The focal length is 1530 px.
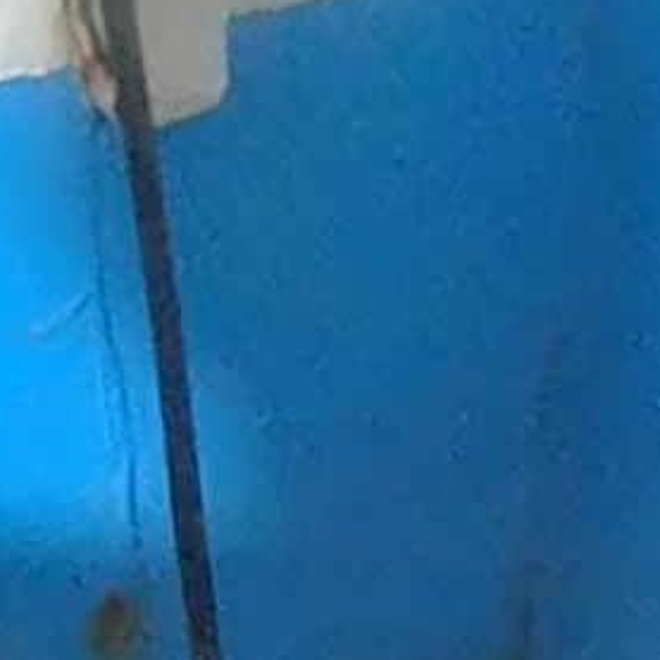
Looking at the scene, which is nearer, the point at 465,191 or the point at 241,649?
the point at 465,191

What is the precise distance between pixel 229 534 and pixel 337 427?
5.2 cm

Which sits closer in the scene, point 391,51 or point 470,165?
point 391,51

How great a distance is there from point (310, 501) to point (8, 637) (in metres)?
0.114

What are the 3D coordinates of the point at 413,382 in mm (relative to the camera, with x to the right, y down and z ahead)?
(29, 19, 537)

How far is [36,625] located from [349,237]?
0.160 m

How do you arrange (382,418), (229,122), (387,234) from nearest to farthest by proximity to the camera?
(229,122)
(387,234)
(382,418)

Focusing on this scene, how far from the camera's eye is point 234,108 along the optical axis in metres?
0.396

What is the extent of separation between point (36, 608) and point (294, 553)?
0.100 meters

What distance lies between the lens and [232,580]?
53.9cm

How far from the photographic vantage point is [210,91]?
385 millimetres

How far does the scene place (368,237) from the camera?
18.88 inches

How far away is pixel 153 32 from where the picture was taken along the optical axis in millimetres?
360

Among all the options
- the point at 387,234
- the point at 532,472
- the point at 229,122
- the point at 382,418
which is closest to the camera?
the point at 229,122

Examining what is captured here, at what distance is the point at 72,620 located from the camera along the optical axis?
1.621 ft

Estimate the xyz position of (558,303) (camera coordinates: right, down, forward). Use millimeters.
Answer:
(83, -9, 550)

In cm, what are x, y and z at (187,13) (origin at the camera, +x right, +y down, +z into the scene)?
(-3.4, -7.5, 36.5)

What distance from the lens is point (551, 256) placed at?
537mm

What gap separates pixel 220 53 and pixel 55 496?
166mm

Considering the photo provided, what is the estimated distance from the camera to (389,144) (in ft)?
1.517

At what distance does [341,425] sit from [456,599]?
12.3cm

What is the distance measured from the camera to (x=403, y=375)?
1.742 feet

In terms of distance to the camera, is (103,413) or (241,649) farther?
(241,649)
